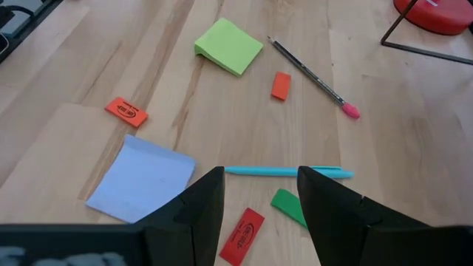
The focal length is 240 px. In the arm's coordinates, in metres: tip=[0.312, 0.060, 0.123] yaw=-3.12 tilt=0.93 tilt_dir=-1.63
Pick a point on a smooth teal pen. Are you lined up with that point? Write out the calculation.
Smooth teal pen: pixel (287, 172)
Spot straight below the gripper: (231, 231)
Gap right in the picture ≈ 0.058 m
Gap up in the picture ≈ 0.061 m
Picture right, in the arm's axes = (cos(yaw), sin(yaw)) = (cos(-3.12), sin(-3.12)) = (-1.000, -0.022)
Picture up, in the arm's axes = (-sin(yaw), cos(yaw)) = (0.022, -1.000)
Move = gap right * picture right + gap up * picture up = 0.058 * (-1.000, -0.022) + 0.061 * (0.022, -1.000) = (-0.057, -0.062) m
Goal = tip + move = (0.312, 0.060) + (-0.057, -0.062) = (0.255, -0.002) m
Distance to move = sqrt((-0.057)^2 + (-0.062)^2) = 0.084 m
Lined up (within 0.02 m)? 0.084 >= 0.02, so no
